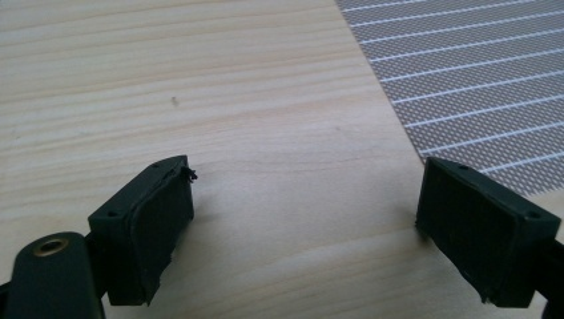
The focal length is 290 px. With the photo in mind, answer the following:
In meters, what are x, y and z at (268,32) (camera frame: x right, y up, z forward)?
(-0.007, 0.064, 0.145)

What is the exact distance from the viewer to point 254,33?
145mm

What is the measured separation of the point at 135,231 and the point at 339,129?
0.084 m

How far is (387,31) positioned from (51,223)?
16.7 centimetres

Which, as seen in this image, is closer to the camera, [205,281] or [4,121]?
[205,281]

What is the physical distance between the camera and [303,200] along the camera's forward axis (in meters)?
0.104

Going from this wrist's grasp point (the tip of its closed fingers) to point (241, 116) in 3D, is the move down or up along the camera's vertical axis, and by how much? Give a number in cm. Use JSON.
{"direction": "up", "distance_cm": 2.6}

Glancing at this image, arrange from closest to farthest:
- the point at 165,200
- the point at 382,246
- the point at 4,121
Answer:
the point at 165,200, the point at 382,246, the point at 4,121

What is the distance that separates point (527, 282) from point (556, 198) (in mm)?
66

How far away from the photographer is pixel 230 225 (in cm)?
10.0

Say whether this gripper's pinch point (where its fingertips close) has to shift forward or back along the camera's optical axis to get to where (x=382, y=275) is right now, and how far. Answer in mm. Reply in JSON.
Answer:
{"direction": "back", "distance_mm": 21}

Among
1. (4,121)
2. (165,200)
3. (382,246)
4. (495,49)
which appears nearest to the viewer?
(165,200)

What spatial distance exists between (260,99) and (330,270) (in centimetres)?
7.5

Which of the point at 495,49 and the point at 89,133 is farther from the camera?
the point at 495,49

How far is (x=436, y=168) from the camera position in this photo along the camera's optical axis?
8.1 cm

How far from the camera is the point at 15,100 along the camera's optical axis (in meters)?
0.124

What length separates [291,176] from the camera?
109mm

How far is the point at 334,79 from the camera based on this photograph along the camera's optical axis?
13.1 centimetres

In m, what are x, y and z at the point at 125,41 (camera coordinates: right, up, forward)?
(-0.077, 0.058, 0.142)

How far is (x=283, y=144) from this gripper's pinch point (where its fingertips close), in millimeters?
16

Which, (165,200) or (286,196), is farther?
(286,196)

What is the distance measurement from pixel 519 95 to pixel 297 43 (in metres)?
0.103

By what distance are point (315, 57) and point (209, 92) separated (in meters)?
0.053

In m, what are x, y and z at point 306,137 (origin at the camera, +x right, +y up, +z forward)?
(0.010, 0.009, 0.116)

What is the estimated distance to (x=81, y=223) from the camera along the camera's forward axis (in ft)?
0.327

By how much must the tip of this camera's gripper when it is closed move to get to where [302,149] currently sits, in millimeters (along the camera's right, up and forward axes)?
(-2, 11, 1)

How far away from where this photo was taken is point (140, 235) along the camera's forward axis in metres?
0.062
